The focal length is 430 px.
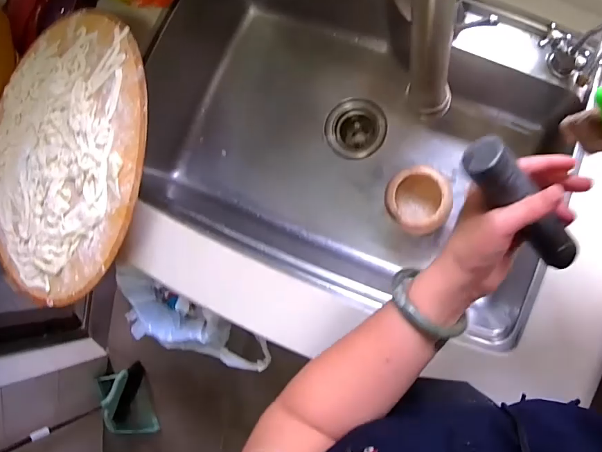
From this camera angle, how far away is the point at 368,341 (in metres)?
0.326

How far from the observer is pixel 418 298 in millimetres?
314

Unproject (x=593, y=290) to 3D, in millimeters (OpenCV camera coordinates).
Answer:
(350, 88, 430)

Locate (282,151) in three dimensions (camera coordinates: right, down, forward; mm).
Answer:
(-37, -136, 793)

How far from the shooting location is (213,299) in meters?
0.586

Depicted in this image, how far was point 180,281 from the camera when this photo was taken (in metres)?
0.606

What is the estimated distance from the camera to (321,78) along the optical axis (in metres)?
0.772

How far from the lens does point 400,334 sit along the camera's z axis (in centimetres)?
31.7

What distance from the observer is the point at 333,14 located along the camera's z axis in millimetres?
762

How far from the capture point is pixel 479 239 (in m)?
0.282

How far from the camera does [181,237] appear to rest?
1.965 ft

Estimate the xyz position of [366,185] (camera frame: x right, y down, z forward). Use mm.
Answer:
(116, -71, 748)

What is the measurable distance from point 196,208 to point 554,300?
24.34 inches
